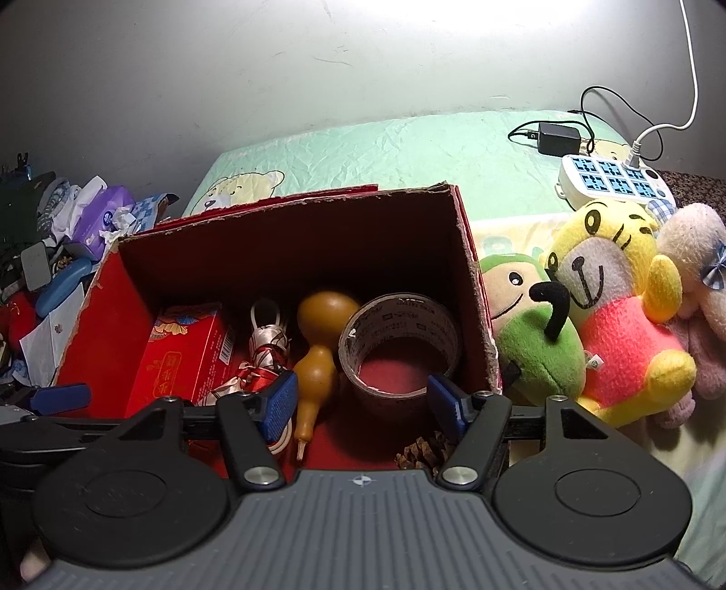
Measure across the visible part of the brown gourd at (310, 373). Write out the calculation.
True size ≈ 11.4 cm
Endpoints: (294, 434), (333, 291)
Size in the image = √((333 − 294)² + (434 − 291)²) = 148 px
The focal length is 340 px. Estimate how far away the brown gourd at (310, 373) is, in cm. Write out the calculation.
Depth = focal length × true size ÷ size in the image = 340 × 11.4 ÷ 148 = 26.2 cm
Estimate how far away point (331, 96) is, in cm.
51.8
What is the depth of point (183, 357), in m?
0.265
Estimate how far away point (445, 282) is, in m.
0.267
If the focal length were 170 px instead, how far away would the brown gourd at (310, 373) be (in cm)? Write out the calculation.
Depth = focal length × true size ÷ size in the image = 170 × 11.4 ÷ 148 = 13.1 cm
